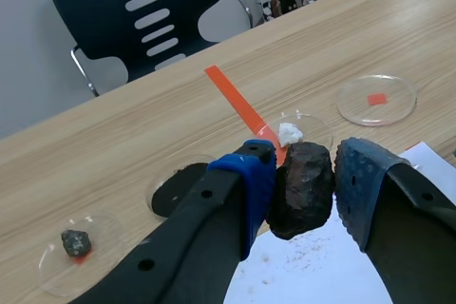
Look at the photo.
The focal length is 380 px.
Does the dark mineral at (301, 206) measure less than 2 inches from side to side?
Yes.
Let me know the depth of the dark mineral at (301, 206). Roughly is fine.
5 inches.
